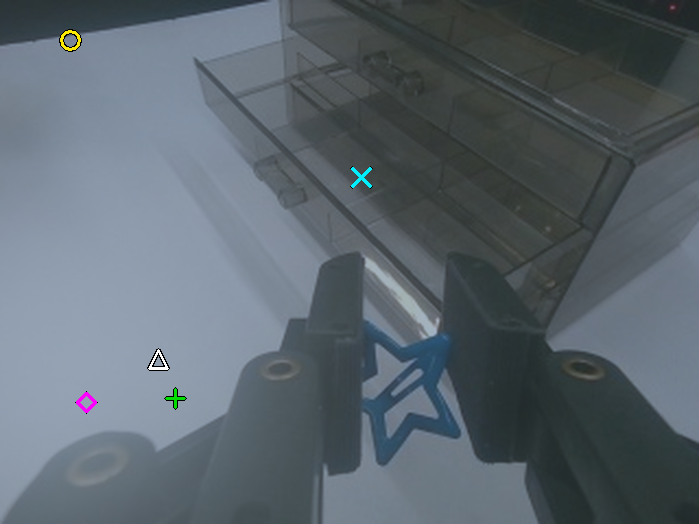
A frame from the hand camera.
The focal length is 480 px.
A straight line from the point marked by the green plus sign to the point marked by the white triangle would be 2.3 centimeters long.
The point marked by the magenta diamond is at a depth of 19.6 centimeters.
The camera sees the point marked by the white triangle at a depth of 21.2 centimeters.
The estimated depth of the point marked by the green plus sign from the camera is 19.9 centimeters.
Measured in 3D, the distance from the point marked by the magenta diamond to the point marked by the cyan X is 18.6 centimeters.
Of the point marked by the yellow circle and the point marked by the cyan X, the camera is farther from the point marked by the yellow circle.
